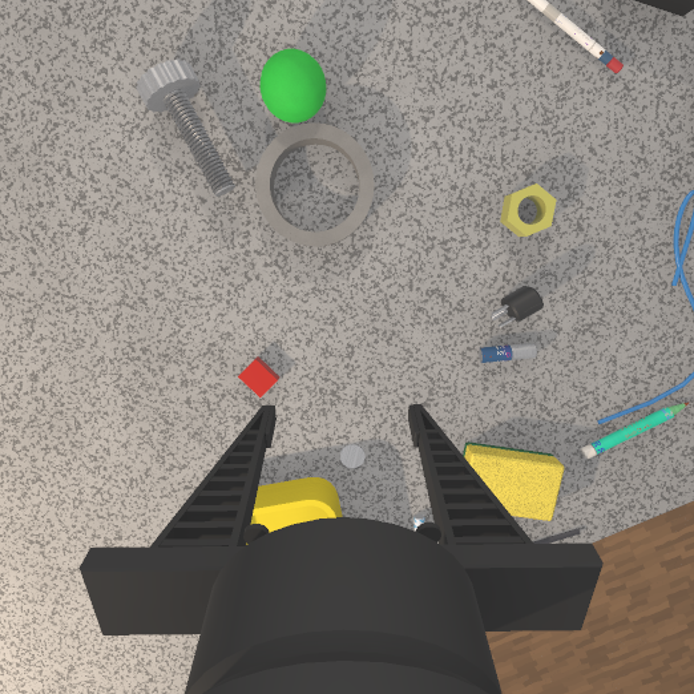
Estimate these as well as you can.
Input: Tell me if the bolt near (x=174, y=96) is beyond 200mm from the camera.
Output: Yes.
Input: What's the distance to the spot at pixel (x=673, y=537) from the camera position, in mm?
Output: Roughly 1533mm.
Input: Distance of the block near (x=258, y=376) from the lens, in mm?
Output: Roughly 451mm.
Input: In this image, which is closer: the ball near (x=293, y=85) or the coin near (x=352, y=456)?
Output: The ball.
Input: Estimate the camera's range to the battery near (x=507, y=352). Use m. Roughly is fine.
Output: Roughly 0.45m.
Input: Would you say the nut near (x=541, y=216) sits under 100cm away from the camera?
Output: Yes.
